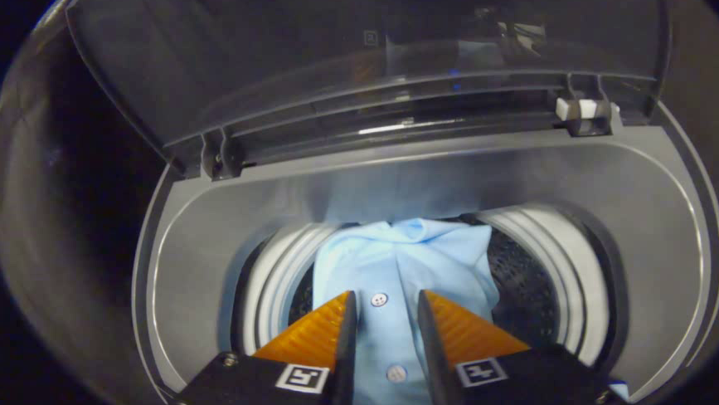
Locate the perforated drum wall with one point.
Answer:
(519, 290)

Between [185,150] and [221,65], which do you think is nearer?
[221,65]

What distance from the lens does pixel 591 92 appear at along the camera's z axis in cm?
9.9

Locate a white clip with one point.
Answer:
(584,105)

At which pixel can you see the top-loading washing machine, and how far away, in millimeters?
(199,239), 169 millimeters

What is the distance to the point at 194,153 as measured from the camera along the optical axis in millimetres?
177

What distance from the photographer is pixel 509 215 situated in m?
0.17

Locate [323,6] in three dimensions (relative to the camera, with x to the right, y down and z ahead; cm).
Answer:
(-2.0, -10.2, 9.3)

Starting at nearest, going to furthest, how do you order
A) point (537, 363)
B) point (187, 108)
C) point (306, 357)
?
point (537, 363) < point (306, 357) < point (187, 108)

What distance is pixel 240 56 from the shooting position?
0.385ft

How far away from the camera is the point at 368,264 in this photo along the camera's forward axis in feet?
0.55

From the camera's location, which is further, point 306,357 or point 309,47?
point 309,47

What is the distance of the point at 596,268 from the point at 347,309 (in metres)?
0.16

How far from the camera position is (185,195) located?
0.559ft

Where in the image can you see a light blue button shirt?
[400,260]

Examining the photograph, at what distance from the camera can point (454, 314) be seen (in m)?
0.11

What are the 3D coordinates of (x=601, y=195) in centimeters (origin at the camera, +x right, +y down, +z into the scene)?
(14.1, -0.3, 11.3)

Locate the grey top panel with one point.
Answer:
[663, 231]

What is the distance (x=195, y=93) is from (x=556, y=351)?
231mm

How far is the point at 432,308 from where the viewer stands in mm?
123

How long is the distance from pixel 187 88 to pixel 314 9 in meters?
0.10

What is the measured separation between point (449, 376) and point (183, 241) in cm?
18.4
